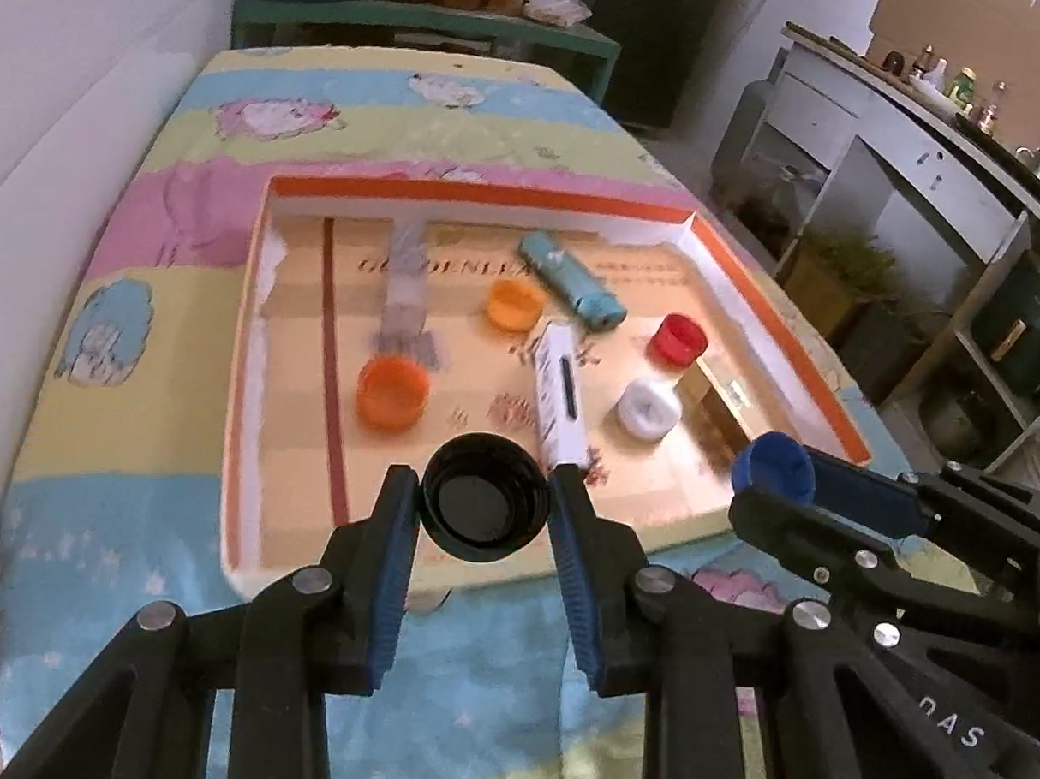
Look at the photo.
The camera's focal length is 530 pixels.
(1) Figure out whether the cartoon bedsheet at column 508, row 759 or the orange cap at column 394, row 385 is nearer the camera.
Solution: cartoon bedsheet
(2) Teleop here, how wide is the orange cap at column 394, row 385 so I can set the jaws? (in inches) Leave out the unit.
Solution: 1.2
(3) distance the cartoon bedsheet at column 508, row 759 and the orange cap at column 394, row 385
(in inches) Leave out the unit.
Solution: 6.0
